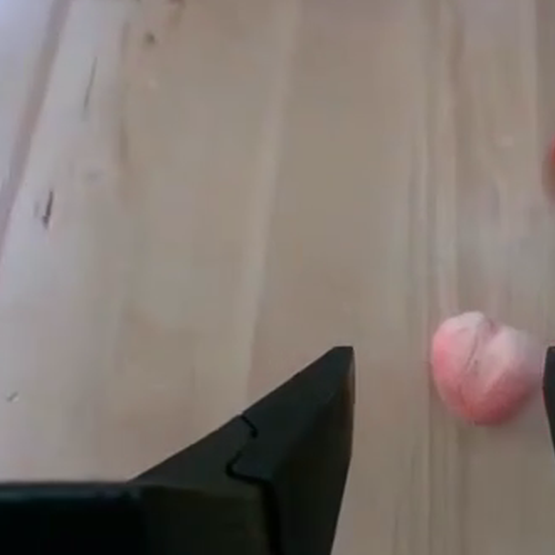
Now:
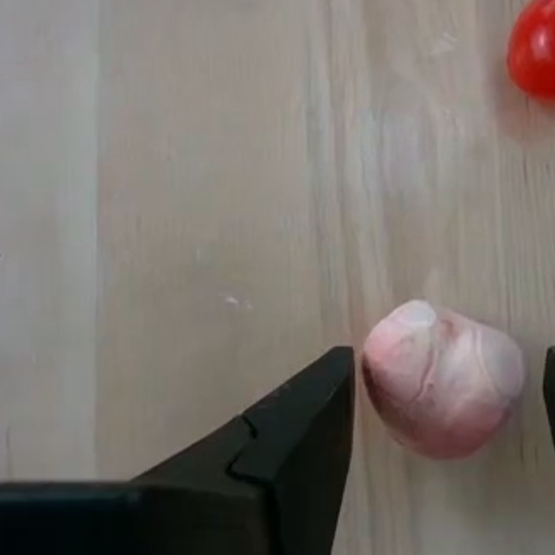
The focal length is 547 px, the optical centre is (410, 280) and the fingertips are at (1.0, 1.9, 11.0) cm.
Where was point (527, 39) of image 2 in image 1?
out of view
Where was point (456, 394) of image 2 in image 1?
[494, 368]
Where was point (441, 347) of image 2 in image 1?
[484, 336]
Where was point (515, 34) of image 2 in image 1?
out of view
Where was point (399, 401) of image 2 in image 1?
[452, 372]
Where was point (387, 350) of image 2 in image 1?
[448, 337]
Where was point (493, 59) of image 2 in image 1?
[547, 150]
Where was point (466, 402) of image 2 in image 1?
[501, 374]
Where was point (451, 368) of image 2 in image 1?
[491, 350]
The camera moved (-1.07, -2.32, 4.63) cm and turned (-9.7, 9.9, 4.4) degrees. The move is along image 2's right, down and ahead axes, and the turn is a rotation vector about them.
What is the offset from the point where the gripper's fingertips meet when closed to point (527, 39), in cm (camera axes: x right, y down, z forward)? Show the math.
Same point in image 1: out of view, so can't triangulate
Depth by eye ≈ 12.4 cm
Right of the camera = (x - centre x) · depth / focal length = (527 - 410) · 12.4 / 547 = 2.7 cm
Down from the camera = (y - centre y) · depth / focal length = (39 - 280) · 12.4 / 547 = -5.5 cm
From the fingertips = (right, down, depth) - fingertips = (2.7, -5.5, 12.4) - (1.0, 1.9, 11.0) = (1.7, -7.4, 1.4) cm
If I closed now, would that point be between the fingertips? no
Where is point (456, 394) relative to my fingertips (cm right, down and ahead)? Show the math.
Same point in image 1: (494, 368)
Lens distortion: small
Without the rotation = (494, 368) rotated by (9.7, -9.9, -4.4) degrees = (401, 271)
Shift in y = 271 - 394 = -123 px
Pixels from centre = 271 - 280 = -9 px
Depth = (focal length · move down - pixels from centre · move ahead) / shift = (547 · (-2.32) - (-9) · 4.63) / (-123) = (-1269.04 - (-41.67)) / (-123) = -1227.37 / (-123) = 10.0 cm
Right of the camera = (x - centre x) · depth / focal length = (456 - 410) · 10.0 / 547 = 0.8 cm
Down from the camera = (y - centre y) · depth / focal length = (394 - 280) · 10.0 / 547 = 2.1 cm
From the fingertips = (right, down, depth) - fingertips = (0.8, 2.1, 10.0) - (1.0, 1.9, 11.0) = (-0.2, 0.2, -1.0) cm
If I closed now, would that point be between the fingertips? yes
